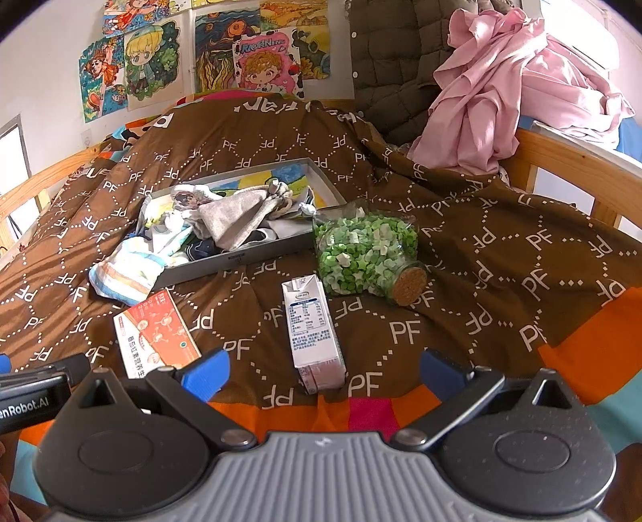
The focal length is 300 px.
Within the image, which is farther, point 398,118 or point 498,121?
point 398,118

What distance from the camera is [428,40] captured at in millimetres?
500

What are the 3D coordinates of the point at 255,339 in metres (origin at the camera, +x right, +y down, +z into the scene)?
(-0.071, 0.061, 0.300)

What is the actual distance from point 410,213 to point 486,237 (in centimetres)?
14.9

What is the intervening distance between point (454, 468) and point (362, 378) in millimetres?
209

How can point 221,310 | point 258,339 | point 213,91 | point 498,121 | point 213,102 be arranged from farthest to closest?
point 213,91 → point 213,102 → point 498,121 → point 221,310 → point 258,339

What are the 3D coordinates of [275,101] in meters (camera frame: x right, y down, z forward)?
(-0.133, -0.477, 0.689)

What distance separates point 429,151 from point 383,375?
0.420m

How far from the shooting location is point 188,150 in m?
0.590

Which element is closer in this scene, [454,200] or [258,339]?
[258,339]

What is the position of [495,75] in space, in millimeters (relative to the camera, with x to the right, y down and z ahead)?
(296, -353, 361)

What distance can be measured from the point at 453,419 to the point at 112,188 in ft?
2.227

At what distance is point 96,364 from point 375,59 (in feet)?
2.986

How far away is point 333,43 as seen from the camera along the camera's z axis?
2.845 feet

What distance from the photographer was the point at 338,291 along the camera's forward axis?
1.134 feet

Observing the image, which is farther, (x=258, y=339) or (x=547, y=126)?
(x=547, y=126)

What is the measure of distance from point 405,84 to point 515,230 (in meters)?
0.552

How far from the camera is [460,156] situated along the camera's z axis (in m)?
0.430

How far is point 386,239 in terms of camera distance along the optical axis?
0.337 metres

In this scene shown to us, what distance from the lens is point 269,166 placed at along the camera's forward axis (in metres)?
0.576

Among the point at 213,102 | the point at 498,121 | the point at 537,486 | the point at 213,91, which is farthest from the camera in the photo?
the point at 213,91

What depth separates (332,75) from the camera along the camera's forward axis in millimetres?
943

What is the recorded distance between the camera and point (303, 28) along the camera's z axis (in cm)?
81.7
